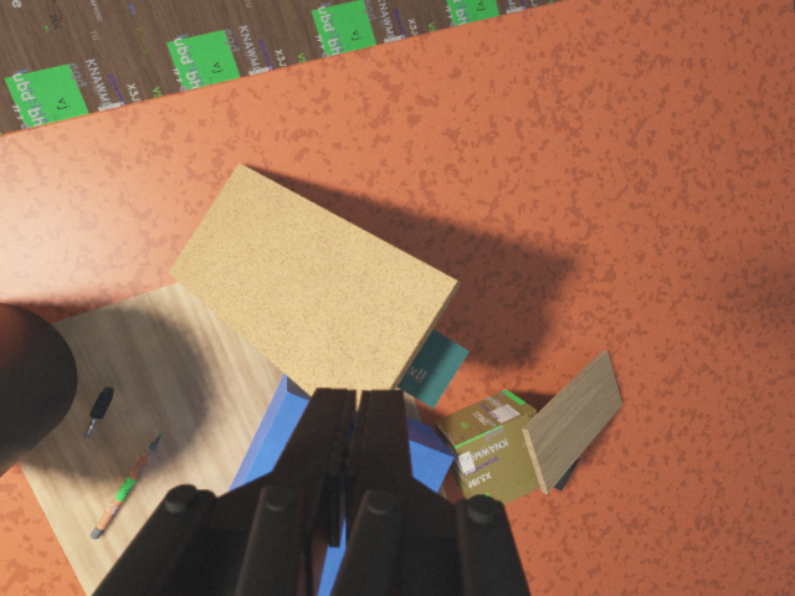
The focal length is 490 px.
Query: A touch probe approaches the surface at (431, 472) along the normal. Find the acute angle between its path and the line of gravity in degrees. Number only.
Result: 0
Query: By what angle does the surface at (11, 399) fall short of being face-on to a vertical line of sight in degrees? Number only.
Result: 89
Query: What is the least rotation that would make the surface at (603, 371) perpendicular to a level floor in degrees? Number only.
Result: 62
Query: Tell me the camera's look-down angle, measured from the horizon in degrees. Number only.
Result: 75
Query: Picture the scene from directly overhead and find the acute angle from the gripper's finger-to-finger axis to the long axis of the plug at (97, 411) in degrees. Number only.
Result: 65
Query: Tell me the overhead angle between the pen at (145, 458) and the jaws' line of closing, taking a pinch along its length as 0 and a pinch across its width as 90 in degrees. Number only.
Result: 58
